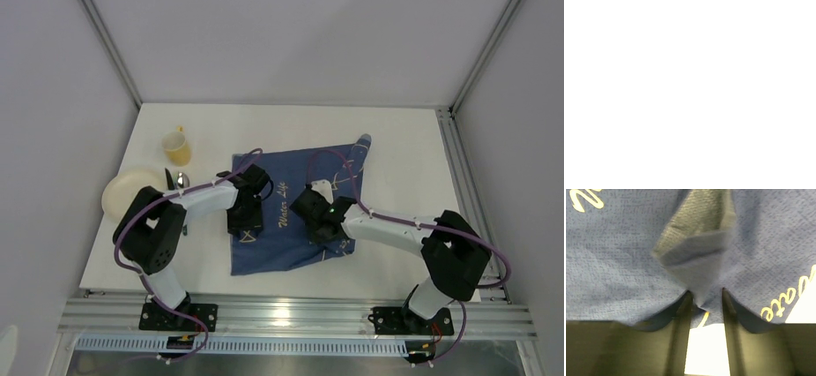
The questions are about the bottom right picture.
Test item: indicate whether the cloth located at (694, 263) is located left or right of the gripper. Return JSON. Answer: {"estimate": "left"}
